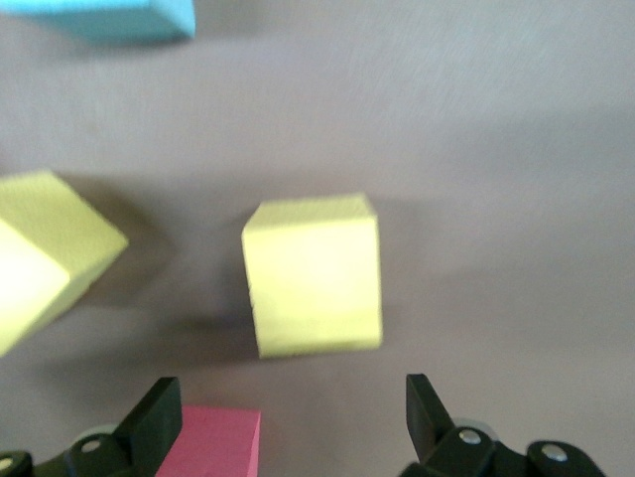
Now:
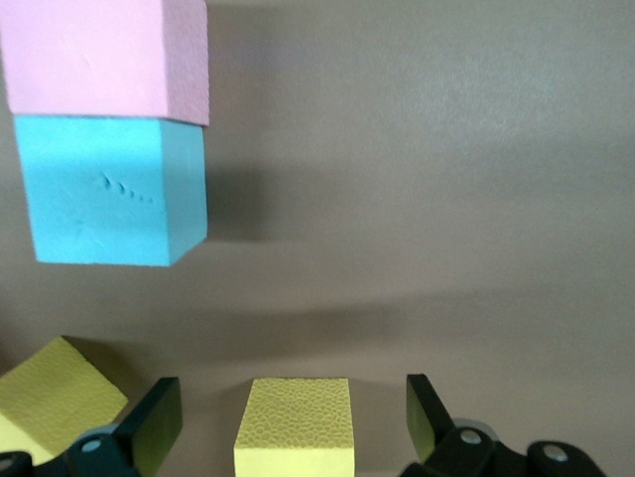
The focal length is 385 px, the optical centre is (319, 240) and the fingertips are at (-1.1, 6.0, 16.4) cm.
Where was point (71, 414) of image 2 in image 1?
[68, 236]
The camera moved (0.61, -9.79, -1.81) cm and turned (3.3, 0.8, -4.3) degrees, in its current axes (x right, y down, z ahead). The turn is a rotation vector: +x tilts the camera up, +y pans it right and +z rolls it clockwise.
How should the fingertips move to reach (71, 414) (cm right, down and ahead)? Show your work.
Match in image 1: (68, 236)
Lens distortion: small
Corrected for the turn = (68, 236) rotated by (-3.3, -0.8, 4.3) degrees = (61, 239)
Parallax in y = 239 − 414 = -175 px
Pixels from centre = 239 − 240 = -1 px
Depth = (focal length × move down − pixels from centre × move ahead) / parallax = (385 × (-9.79) − (-1) × (-1.81)) / (-175) = (-3769.15 − 1.81) / (-175) = -3770.96 / (-175) = 21.5 cm
Right of the camera ≈ -14.0 cm
Down from the camera ≈ 9.9 cm
Offset = (right, down, depth) − fingertips = (-14.0, 9.9, 21.5) − (-1.1, 6.0, 16.4) = (-12.9, 3.9, 5.1) cm
If I closed now, would that point be between the fingertips? no
